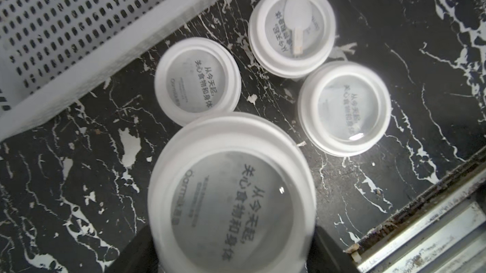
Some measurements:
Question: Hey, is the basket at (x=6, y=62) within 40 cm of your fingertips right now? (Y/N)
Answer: Y

